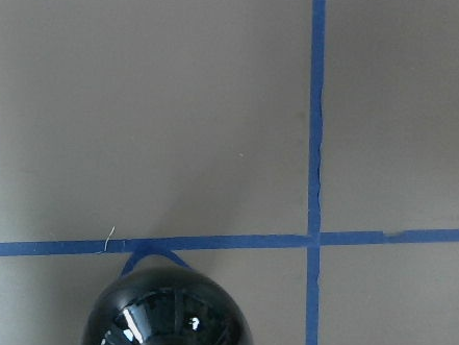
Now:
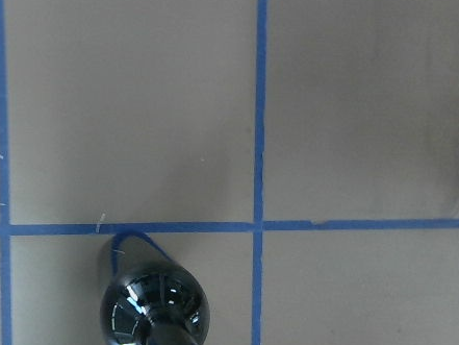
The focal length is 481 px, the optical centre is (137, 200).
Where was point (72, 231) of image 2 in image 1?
[73, 250]
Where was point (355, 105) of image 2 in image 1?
[440, 81]
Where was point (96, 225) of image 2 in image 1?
[103, 242]
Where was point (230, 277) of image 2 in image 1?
[278, 306]
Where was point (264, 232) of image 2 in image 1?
[322, 248]
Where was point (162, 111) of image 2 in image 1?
[188, 91]
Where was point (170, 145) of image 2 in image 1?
[198, 136]
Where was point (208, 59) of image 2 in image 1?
[248, 23]
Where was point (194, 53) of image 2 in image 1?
[229, 15]
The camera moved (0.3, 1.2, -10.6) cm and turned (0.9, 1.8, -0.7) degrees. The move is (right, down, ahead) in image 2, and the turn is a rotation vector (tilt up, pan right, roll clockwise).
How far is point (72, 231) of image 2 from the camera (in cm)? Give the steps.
In image 1: (73, 250)
Lens distortion: small
Corrected for the turn = (73, 250) rotated by (-0.9, -1.8, 0.7) degrees = (57, 257)
Shift in y = 257 - 231 = 26 px
Pixels from centre = 257 - 200 = 57 px
Depth = (focal length * move down - pixels from centre * move ahead) / shift = (481 * 1.2 - 57 * (-10.6)) / 26 = (577.2 - (-604.2)) / 26 = 1181.4 / 26 = 45.4 cm
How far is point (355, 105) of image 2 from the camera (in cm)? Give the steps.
In image 1: (440, 81)
Lens distortion: small
Corrected for the turn = (440, 81) rotated by (-0.9, -1.8, 0.7) degrees = (420, 95)
Shift in x = 420 - 355 = 65 px
Pixels from centre = 420 - 137 = 283 px
Depth = (focal length * move right - pixels from centre * move ahead) / shift = (481 * 0.3 - 283 * (-10.6)) / 65 = (144.3 - (-2999.8)) / 65 = 3144.1 / 65 = 48.4 cm
